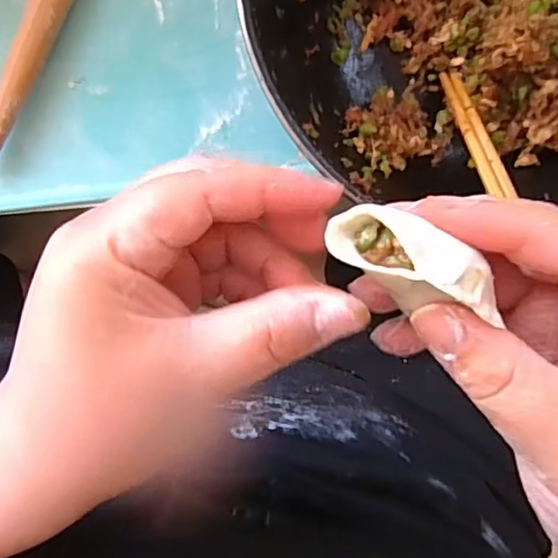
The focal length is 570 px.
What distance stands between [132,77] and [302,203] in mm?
259

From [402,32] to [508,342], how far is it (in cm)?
30.7

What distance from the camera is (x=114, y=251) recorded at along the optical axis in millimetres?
143

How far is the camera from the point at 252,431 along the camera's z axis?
30.8 centimetres

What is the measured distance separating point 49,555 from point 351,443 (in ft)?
0.590

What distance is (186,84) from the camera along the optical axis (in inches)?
14.73

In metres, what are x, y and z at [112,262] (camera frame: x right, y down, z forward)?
(-0.044, -0.005, 0.143)

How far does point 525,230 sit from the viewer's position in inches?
5.99

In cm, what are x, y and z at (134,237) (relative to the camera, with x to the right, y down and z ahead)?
(-3.8, -1.1, 14.4)

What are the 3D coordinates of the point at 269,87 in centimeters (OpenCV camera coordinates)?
(-0.6, -10.1, 29.2)

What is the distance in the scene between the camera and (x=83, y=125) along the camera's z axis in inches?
14.17

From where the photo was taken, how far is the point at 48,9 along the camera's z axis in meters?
0.335

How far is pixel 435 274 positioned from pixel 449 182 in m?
0.253

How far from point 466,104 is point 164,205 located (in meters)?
0.289

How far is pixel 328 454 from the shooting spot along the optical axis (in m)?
0.309

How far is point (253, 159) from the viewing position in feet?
1.267

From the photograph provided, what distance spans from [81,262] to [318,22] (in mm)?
305

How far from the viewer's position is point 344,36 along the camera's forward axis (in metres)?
0.394
